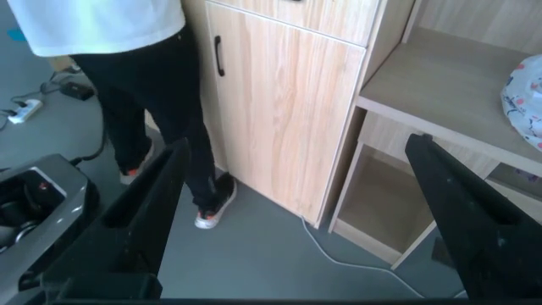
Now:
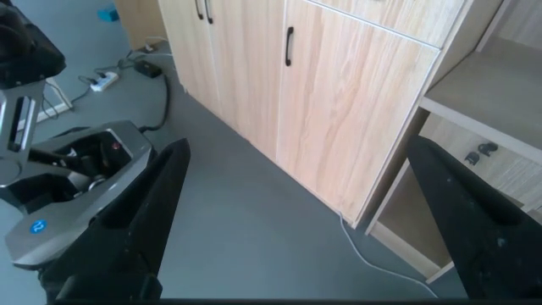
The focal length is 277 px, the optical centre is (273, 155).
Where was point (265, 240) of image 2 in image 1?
[229, 258]
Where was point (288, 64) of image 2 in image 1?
[222, 74]
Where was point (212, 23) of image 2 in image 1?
hidden
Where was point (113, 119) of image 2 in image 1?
[38, 154]
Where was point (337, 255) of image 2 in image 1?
[304, 259]
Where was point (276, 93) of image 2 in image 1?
[216, 105]
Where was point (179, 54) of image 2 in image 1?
hidden
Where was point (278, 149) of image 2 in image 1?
[229, 161]
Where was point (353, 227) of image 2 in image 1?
[316, 227]
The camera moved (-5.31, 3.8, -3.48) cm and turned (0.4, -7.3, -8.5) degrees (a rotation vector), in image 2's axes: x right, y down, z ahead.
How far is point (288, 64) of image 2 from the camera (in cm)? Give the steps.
Same point in image 1: (222, 74)
Lens distortion: small
Corrected for the turn = (222, 74) rotated by (-0.4, 7.3, 8.5) degrees = (270, 73)
Parallax in x = 270 - 288 = -18 px
Pixels from centre = 270 - 273 = -3 px
Depth = (focal length * move right - pixels from centre * move ahead) / parallax = (277 * (-5.31) - (-3) * (-3.48)) / (-18) = (-1470.87 - 10.44) / (-18) = -1481.31 / (-18) = 82.3 cm
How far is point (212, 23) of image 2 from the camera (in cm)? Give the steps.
Same point in image 1: hidden, so can't triangulate
Depth by eye ≈ 96.0 cm
